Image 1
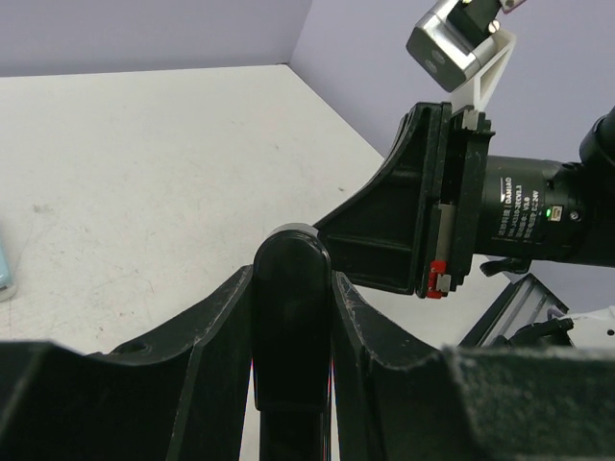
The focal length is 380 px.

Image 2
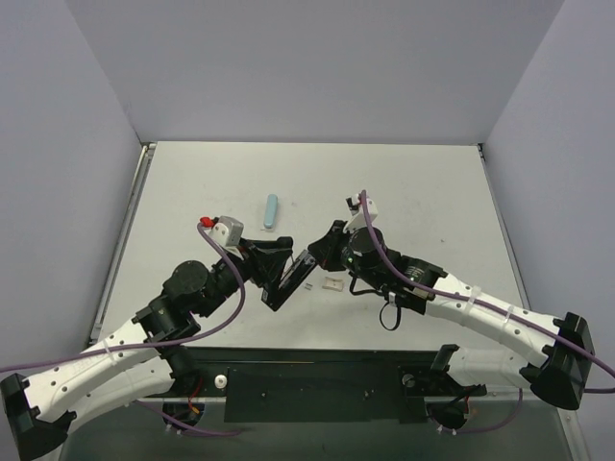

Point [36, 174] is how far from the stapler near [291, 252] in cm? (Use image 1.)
approx 47.7 centimeters
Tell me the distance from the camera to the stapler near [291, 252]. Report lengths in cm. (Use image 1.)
The camera is 12.7 centimeters from the stapler near [291, 252].
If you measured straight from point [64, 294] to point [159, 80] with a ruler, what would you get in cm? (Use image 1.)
About 44.9 centimeters, straight-line.
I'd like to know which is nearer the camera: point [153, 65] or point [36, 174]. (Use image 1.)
That would be point [36, 174].
